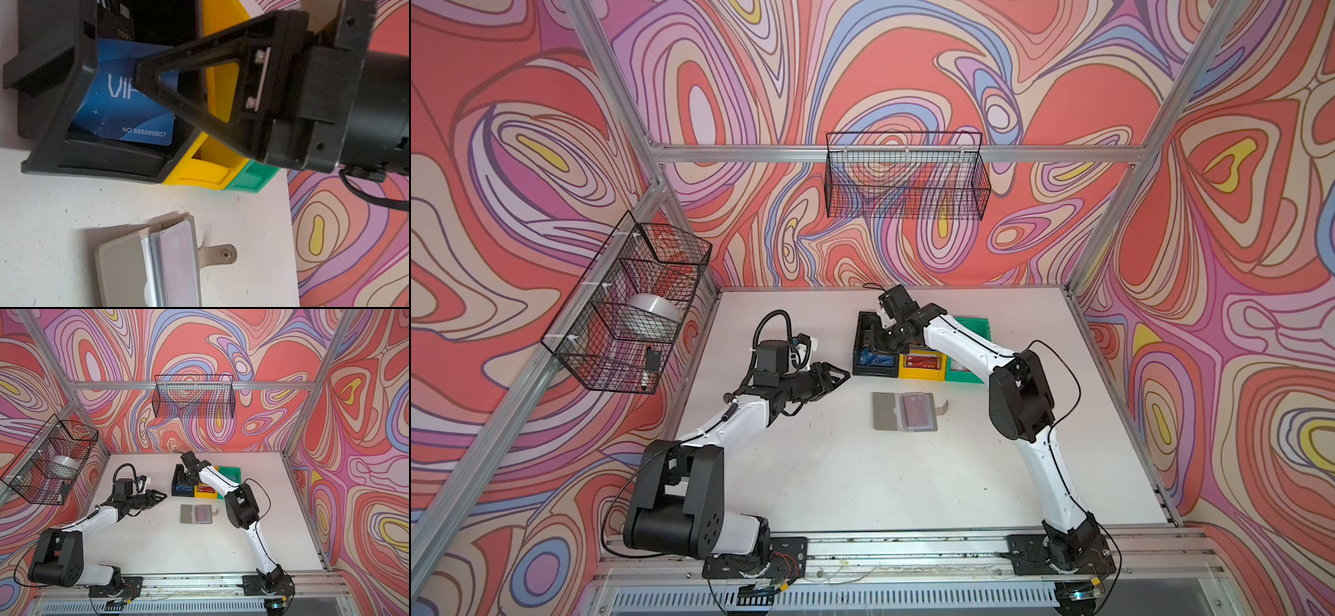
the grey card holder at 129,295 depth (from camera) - 21.9 cm
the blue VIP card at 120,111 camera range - 18.2 cm
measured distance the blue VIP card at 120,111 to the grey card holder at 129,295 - 13.4 cm
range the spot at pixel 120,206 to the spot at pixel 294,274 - 57.8 cm
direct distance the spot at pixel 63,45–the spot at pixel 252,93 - 9.7 cm
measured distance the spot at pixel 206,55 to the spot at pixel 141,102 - 4.8 cm
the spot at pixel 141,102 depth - 18.5 cm
